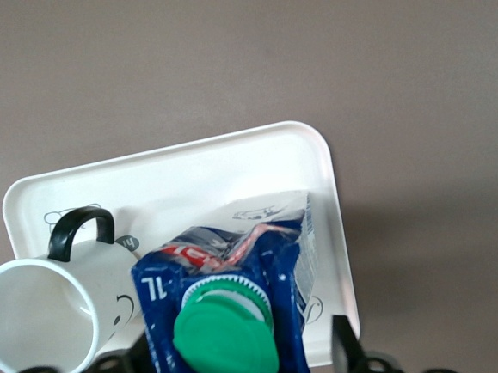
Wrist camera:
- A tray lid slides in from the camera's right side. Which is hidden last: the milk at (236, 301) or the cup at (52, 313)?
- The cup
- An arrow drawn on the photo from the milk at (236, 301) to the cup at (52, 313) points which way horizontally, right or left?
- Left
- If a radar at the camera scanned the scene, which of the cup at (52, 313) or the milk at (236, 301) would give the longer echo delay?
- The cup
